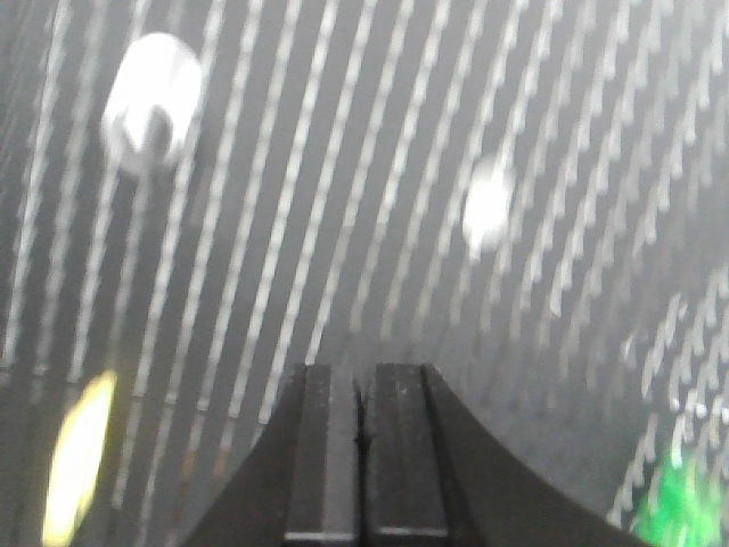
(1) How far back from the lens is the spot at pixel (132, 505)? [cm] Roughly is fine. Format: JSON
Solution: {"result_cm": 31}
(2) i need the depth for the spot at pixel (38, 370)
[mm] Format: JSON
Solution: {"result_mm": 284}
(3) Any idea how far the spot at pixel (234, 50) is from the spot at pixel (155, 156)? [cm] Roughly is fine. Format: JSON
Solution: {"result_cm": 6}
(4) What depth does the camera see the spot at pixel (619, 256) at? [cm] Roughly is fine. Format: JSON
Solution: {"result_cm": 29}
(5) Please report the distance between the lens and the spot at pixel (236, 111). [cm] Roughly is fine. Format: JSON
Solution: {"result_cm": 26}
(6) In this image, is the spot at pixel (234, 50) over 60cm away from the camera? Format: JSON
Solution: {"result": false}
